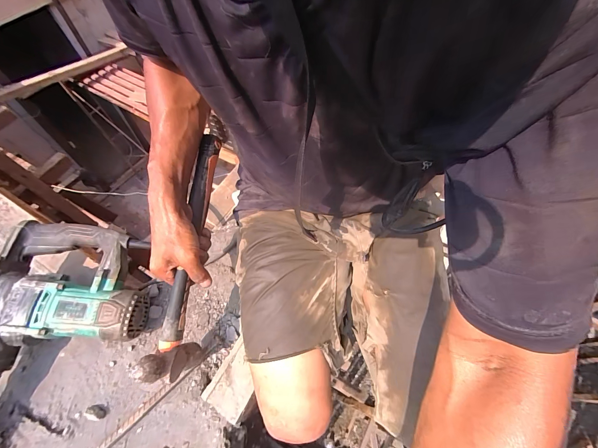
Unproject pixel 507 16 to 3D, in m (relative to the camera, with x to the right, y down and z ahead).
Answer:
(0.093, -0.092, 0.120)

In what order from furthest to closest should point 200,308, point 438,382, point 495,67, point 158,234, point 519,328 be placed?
point 200,308 → point 158,234 → point 438,382 → point 519,328 → point 495,67

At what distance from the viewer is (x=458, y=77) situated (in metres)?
0.149

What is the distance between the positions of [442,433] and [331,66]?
27.9 cm

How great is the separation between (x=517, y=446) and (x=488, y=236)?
0.133m

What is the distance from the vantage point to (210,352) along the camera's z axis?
0.473 m

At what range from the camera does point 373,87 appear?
18.7 centimetres

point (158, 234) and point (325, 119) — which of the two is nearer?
point (325, 119)

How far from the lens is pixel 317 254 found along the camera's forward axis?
445 millimetres

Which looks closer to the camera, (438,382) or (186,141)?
(438,382)

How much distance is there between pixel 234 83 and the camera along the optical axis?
0.237 m

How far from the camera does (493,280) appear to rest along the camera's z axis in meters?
0.167

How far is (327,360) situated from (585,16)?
16.50 inches

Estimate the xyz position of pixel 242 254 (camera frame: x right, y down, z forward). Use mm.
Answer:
(-92, 50, 453)

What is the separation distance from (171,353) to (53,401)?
0.849 ft

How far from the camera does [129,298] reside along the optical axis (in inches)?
17.61

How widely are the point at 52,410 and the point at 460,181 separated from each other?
644 mm

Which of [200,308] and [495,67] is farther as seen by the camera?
[200,308]

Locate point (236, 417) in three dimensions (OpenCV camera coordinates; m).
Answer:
(-0.094, 0.291, 0.418)

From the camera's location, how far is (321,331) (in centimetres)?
41.6

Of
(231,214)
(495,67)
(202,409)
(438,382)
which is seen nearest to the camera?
(495,67)

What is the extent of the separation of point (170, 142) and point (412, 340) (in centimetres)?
44.1

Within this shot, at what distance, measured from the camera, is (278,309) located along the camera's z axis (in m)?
0.402
